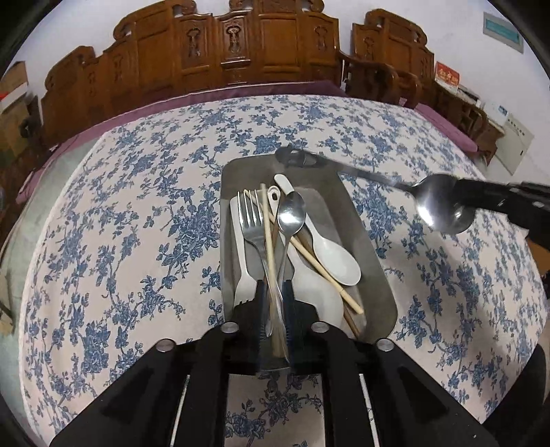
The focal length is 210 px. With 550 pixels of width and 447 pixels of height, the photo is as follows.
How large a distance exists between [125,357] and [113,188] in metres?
0.279

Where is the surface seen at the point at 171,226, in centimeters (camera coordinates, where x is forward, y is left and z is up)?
(23.5, 12.4, 0.9)

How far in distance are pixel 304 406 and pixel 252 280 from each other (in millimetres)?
127

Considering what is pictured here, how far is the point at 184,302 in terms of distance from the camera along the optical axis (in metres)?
0.184

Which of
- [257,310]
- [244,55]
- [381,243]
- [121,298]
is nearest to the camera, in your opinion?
[257,310]

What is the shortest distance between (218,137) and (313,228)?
0.269m

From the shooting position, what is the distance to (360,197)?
10.58 inches

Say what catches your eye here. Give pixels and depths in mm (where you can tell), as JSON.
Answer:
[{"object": "steel tray", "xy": [378, 272], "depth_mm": 162}, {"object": "fork", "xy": [253, 224], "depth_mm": 230}, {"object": "wooden chopstick", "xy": [269, 248]}, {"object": "large steel spoon", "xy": [442, 208], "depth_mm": 117}]

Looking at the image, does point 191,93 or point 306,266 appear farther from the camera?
point 191,93

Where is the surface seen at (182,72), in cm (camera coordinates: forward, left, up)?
(82.6, 50.6, 88.5)

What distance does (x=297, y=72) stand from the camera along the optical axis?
3.036 feet

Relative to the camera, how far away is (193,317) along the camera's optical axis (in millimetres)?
176

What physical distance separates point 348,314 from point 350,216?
3.74 inches

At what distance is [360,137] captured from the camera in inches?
14.61

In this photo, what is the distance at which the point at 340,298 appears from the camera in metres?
0.175

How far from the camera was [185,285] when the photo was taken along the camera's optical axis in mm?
195

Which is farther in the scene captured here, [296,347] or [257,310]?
[257,310]

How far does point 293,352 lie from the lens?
0.229 feet
